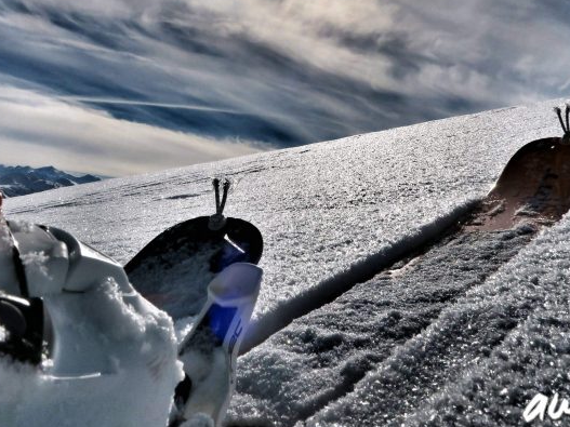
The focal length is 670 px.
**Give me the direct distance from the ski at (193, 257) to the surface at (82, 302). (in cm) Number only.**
30.7

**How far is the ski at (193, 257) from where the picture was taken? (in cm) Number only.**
63.6

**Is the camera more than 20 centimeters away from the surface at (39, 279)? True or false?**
true

